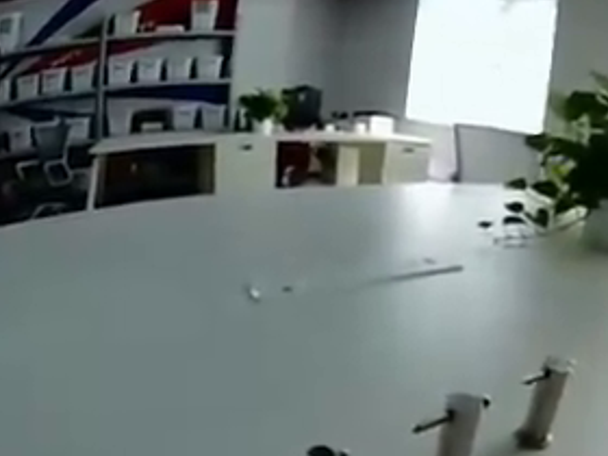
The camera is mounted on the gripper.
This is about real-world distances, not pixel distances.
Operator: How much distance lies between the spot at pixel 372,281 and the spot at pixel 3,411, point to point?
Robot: Roughly 434 mm
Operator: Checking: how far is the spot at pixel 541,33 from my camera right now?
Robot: Roughly 2957 mm
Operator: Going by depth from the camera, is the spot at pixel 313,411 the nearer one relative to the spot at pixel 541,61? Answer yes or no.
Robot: Yes
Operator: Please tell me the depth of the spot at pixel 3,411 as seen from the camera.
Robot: Roughly 296 mm
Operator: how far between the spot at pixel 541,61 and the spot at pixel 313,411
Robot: Roughly 3475 mm
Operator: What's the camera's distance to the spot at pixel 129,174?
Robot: Roughly 4680 mm
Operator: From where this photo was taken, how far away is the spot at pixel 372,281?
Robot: Roughly 561 mm
